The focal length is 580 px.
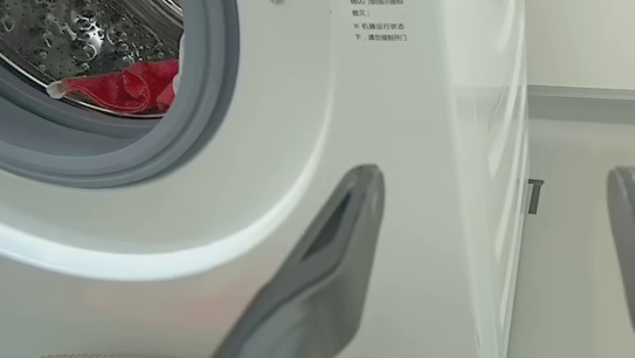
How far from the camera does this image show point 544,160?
2.875 ft

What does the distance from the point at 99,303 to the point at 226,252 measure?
5.88 inches

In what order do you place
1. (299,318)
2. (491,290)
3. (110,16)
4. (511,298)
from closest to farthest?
(299,318) → (491,290) → (511,298) → (110,16)

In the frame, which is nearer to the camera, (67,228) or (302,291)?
(302,291)

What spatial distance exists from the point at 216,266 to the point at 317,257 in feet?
1.24

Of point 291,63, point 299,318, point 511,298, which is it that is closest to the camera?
point 299,318

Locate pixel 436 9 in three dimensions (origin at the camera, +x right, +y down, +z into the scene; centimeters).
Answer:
(5.9, -8.7, 28.8)

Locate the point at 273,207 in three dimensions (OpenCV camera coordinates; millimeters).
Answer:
(-30, 18, 427)

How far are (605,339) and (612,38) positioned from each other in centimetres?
46.4

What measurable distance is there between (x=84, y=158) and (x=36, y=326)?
0.21 meters

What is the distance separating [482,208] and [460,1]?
5.83 inches

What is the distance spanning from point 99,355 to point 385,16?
444 millimetres

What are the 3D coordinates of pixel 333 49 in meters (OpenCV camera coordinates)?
(0.009, -0.071, 0.321)

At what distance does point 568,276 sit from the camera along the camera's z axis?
674 millimetres

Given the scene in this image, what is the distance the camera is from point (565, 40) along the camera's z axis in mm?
830

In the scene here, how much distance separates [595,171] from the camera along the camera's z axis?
820 mm

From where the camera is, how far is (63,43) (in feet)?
2.35

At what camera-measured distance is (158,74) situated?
22.17 inches

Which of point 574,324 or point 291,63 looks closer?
point 291,63

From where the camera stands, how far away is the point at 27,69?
0.58 m

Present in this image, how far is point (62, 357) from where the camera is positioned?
22.18 inches

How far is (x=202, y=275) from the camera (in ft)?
1.54

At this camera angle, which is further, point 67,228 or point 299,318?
point 67,228
